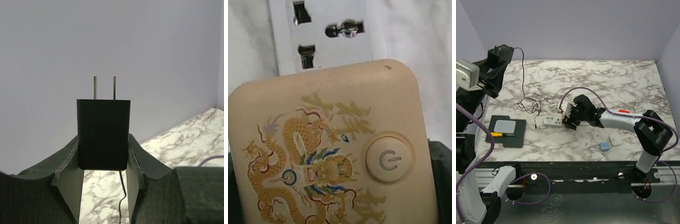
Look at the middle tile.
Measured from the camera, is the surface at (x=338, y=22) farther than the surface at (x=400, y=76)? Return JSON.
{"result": true}
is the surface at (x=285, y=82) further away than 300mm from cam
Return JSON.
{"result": false}
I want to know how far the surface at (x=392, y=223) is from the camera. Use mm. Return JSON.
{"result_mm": 108}
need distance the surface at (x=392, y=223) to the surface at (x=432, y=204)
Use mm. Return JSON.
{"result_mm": 13}
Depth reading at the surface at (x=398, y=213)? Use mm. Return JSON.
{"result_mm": 108}
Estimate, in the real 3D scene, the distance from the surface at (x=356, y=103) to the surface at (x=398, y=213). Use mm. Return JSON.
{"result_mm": 33}
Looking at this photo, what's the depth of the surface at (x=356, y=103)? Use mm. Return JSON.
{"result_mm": 106}
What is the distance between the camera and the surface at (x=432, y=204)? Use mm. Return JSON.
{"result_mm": 110}
